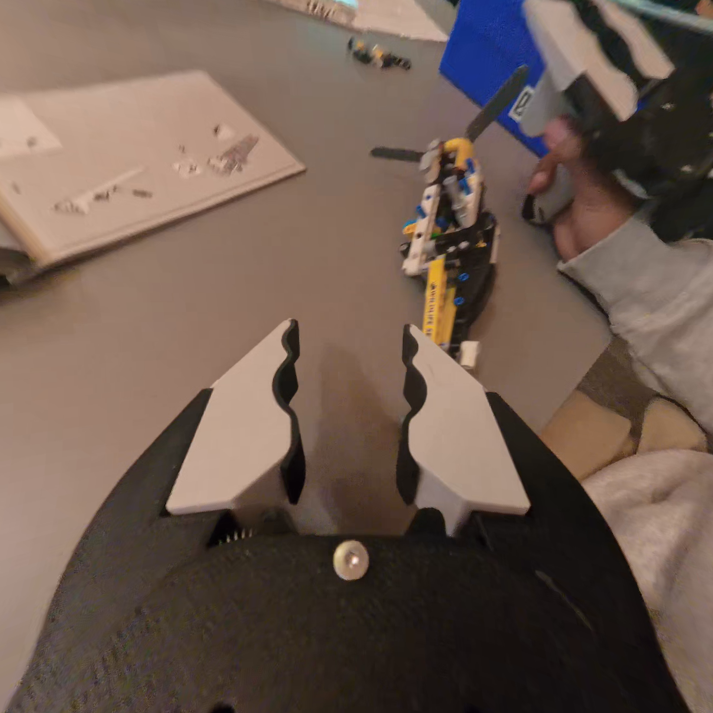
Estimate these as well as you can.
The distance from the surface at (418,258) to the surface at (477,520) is 162 millimeters.
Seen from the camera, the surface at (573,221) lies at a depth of 251 millimeters.
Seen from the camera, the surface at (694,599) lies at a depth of 116 millimeters.
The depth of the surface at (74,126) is 191 millimeters.
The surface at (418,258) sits 191 millimeters from the camera.
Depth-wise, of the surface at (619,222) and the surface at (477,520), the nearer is the surface at (477,520).
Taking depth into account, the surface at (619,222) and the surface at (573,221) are 31 millimeters apart.
